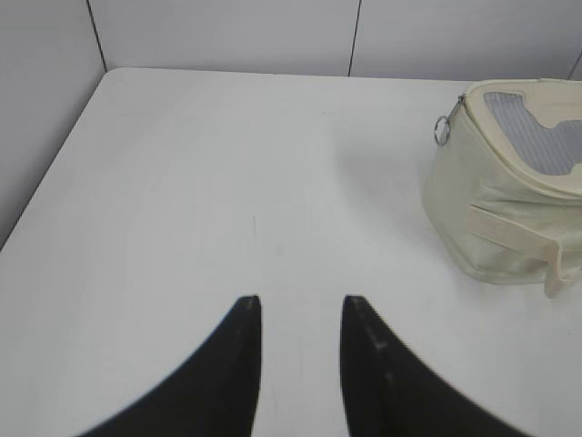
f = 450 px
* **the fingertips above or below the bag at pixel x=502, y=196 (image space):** Below.
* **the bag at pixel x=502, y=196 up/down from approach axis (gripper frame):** Down by 5 cm.
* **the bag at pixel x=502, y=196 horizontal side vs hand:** Right.
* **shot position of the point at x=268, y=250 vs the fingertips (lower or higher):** Higher.
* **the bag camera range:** 37 cm.
